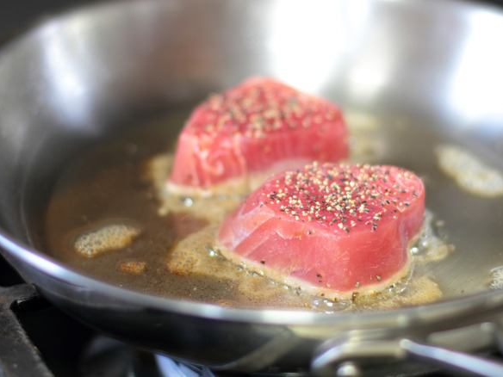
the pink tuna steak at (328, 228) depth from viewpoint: 35.5 cm
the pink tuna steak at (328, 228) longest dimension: 8.0 cm
